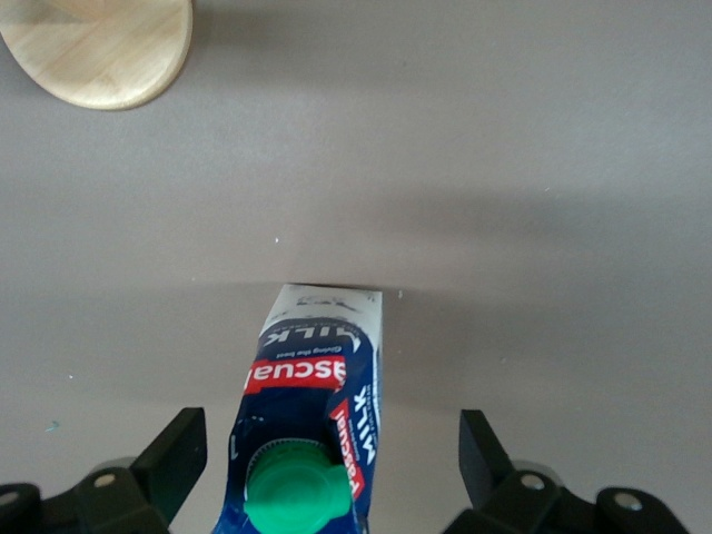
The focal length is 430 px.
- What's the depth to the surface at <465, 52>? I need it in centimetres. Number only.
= 28.9
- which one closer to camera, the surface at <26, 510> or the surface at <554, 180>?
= surface at <26, 510>
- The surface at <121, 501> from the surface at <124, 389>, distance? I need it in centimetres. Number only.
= 29.6
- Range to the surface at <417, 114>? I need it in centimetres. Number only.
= 29.9
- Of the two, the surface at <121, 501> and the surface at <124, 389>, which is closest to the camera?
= surface at <121, 501>
